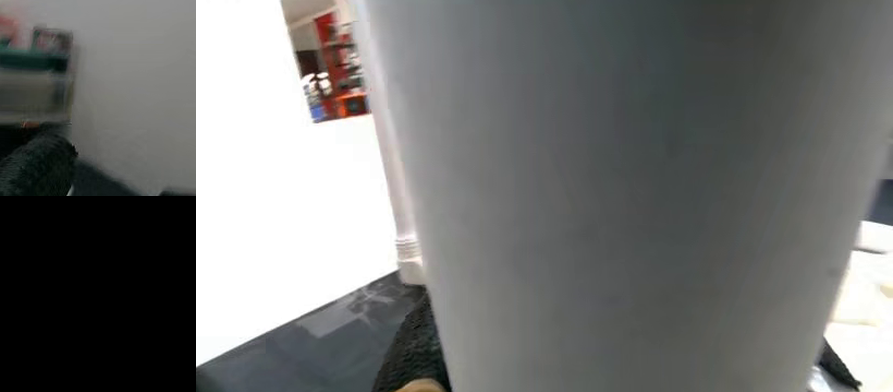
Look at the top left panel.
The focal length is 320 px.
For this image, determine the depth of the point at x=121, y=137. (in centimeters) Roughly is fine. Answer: It's roughly 87 cm from the lens.
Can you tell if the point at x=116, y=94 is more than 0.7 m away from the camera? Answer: Yes
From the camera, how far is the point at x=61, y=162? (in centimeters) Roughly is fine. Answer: That's 9 cm.
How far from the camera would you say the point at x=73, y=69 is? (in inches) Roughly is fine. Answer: That's 41 in.
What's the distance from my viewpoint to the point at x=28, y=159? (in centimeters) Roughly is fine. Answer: Close to 8 cm.
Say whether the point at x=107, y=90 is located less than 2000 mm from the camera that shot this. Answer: Yes
